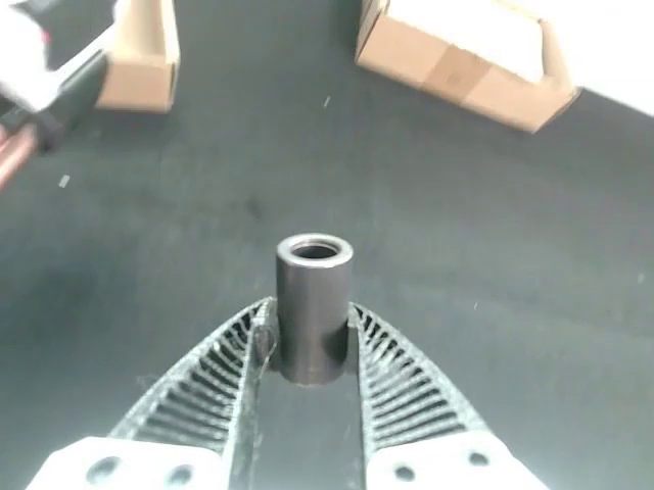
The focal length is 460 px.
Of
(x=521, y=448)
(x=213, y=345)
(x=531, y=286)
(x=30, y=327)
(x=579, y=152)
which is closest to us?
(x=213, y=345)

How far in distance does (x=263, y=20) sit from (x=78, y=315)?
266mm

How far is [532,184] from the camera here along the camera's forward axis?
384 millimetres

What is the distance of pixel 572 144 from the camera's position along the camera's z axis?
1.423 ft

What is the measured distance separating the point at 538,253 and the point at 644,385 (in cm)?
11.2

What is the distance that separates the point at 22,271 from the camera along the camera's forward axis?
228mm

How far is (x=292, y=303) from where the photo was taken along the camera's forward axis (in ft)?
0.387

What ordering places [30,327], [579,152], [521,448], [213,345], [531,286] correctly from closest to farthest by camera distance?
[213,345] → [30,327] → [521,448] → [531,286] → [579,152]

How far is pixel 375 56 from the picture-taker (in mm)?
379

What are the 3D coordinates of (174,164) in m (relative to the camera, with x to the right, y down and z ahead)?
(-0.089, -0.044, 0.282)

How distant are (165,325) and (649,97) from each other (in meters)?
0.582

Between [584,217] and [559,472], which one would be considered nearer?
[559,472]

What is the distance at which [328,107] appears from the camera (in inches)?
13.69

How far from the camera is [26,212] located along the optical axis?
24.1 cm

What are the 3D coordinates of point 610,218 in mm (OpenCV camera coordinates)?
(245, -16, 396)

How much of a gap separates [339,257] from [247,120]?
0.223 meters

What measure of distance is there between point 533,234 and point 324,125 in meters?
0.179

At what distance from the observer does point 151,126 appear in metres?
0.289

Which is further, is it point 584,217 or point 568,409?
point 584,217

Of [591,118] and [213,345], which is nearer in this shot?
[213,345]

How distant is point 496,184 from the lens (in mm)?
368

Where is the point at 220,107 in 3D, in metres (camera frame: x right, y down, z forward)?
(-0.068, -0.088, 0.314)

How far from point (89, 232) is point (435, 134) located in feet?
0.860
